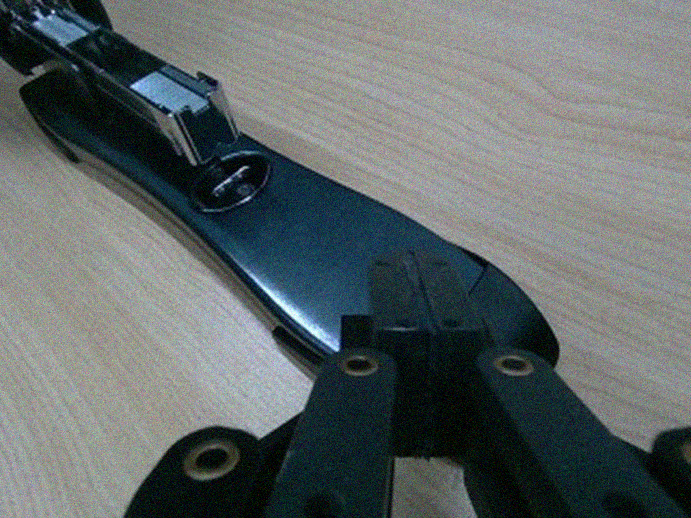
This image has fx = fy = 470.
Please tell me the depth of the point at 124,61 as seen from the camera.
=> Maybe 6.1 inches.
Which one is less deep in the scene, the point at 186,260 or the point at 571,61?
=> Closer: the point at 186,260
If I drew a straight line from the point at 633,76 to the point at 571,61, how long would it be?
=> They're about 1.0 inches apart.
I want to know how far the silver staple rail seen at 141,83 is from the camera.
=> Maybe 5.7 inches.
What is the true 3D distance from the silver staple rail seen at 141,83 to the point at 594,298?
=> The distance is about 5.8 inches.
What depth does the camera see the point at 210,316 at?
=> 5.6 inches or so.
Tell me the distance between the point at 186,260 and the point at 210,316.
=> That's roughly 1.0 inches.
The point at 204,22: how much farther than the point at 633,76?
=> 3.3 inches.
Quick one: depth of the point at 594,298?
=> It's about 5.0 inches away.
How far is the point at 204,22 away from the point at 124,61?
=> 5.1 inches or so.
